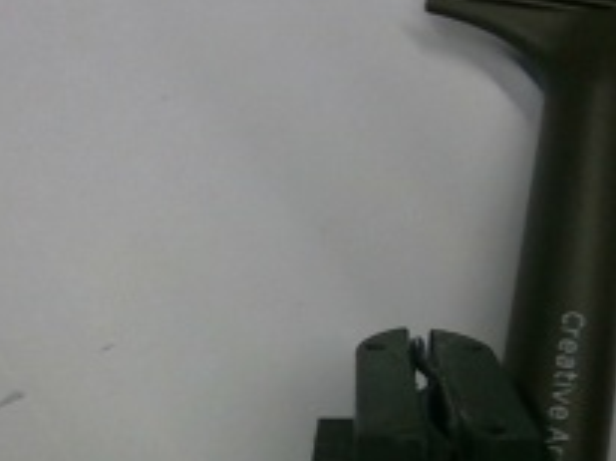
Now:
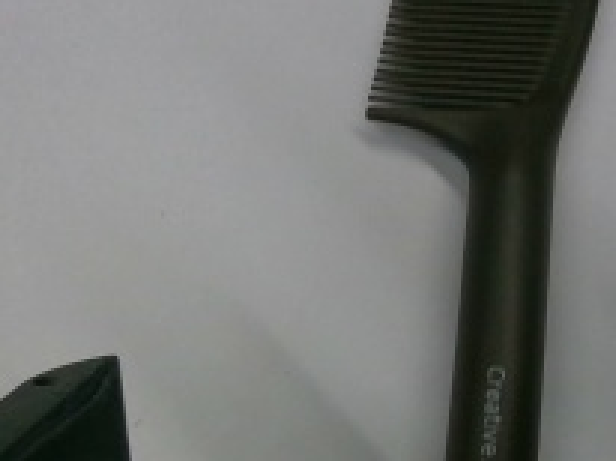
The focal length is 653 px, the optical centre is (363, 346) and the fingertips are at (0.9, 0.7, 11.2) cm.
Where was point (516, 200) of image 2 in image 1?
[602, 118]
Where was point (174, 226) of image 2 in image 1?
[174, 113]
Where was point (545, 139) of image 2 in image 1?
out of view
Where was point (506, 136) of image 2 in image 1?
[594, 43]
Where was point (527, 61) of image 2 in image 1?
out of view
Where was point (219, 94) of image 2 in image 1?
out of view
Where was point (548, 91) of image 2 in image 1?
out of view
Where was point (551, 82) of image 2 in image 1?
out of view
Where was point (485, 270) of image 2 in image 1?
[562, 196]
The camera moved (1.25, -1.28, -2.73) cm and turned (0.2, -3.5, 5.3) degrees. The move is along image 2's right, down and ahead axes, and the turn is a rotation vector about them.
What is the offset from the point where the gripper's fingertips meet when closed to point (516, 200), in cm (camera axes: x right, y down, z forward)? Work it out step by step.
Match in image 1: (602, 118)
Lens distortion: small
Without the rotation = (602, 118) rotated by (-0.2, 3.5, -5.3) degrees = (625, 92)
Shift in x = 625 - 516 = 109 px
Pixels from centre = 625 - 363 = 262 px
Depth = (focal length * move right - pixels from centre * move ahead) / shift = (653 * 1.25 - 262 * (-2.73)) / 109 = (816.25 - (-715.26)) / 109 = 1531.51 / 109 = 14.1 cm
Right of the camera = (x - centre x) * depth / focal length = (516 - 363) * 14.1 / 653 = 3.3 cm
Down from the camera = (y - centre y) * depth / focal length = (200 - 346) * 14.1 / 653 = -3.2 cm
From the fingertips = (right, down, depth) - fingertips = (3.3, -3.2, 14.1) - (0.9, 0.7, 11.2) = (2.4, -3.9, 2.9) cm
Between the fingers? no
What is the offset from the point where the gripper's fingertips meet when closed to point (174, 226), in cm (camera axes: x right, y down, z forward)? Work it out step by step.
Match in image 1: (174, 113)
Lens distortion: small
Without the rotation = (174, 113) rotated by (-0.2, 3.5, -5.3) degrees = (197, 136)
Shift in y = 136 - 226 = -90 px
Pixels from centre = 136 - 346 = -210 px
Depth = (focal length * move down - pixels from centre * move ahead) / shift = (653 * (-1.28) - (-210) * (-2.73)) / (-90) = (-835.84 - 573.3) / (-90) = -1409.14 / (-90) = 15.7 cm
Right of the camera = (x - centre x) * depth / focal length = (174 - 363) * 15.7 / 653 = -4.5 cm
Down from the camera = (y - centre y) * depth / focal length = (226 - 346) * 15.7 / 653 = -2.9 cm
From the fingertips = (right, down, depth) - fingertips = (-4.5, -2.9, 15.7) - (0.9, 0.7, 11.2) = (-5.4, -3.6, 4.5) cm
Between the fingers? no
